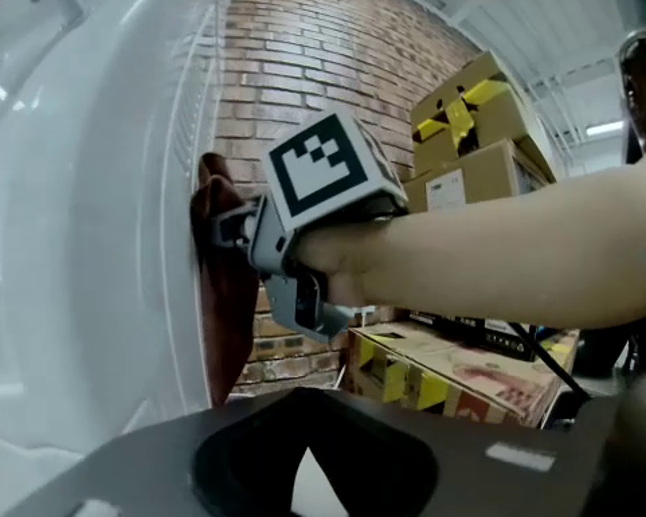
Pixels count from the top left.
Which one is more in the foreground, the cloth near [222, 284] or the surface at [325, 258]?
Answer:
surface at [325, 258]
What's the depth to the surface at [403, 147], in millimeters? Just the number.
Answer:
624
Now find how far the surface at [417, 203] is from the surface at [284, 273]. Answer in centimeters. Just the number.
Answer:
47.0
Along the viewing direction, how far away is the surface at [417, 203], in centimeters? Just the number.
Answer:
49.6
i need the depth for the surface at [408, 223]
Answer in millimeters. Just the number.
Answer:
128
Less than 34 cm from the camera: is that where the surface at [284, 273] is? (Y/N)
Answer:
Y
